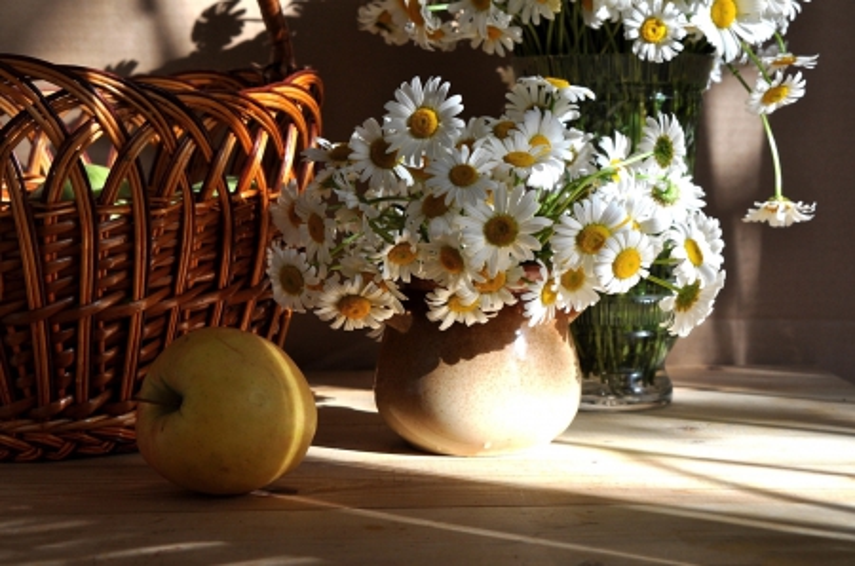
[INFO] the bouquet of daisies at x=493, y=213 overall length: 0.20 m
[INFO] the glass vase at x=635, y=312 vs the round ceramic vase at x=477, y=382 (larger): The glass vase
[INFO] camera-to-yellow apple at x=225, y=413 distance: 0.75 m
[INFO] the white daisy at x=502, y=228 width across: 0.04 m
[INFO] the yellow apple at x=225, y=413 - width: 0.08 m
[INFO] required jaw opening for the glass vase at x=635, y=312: 0.11 m
